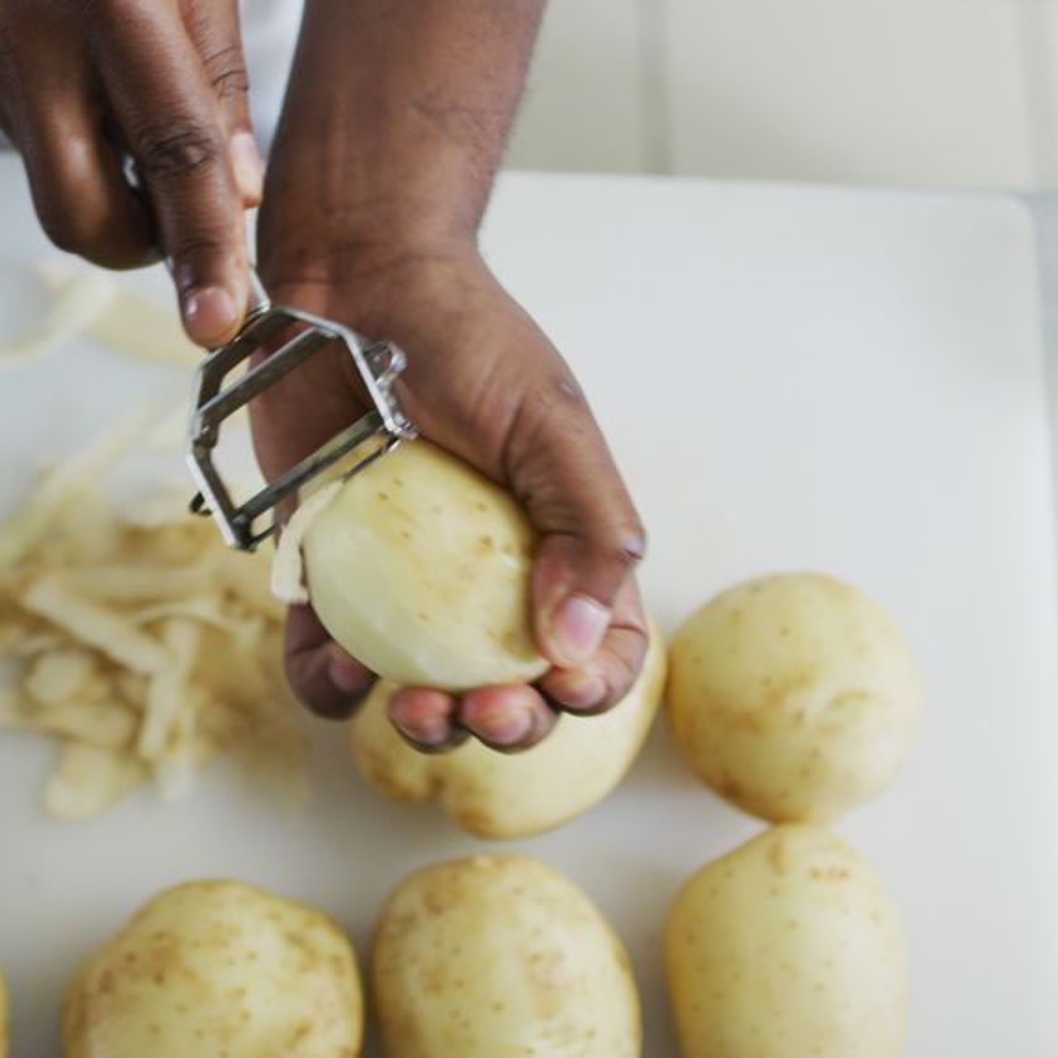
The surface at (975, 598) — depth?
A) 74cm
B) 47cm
A)
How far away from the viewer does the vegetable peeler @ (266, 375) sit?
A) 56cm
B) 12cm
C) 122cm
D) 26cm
A)
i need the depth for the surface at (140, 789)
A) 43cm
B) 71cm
B)
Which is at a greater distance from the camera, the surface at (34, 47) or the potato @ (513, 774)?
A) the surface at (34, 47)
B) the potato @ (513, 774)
B)
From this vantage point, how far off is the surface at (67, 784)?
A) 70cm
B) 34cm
A)
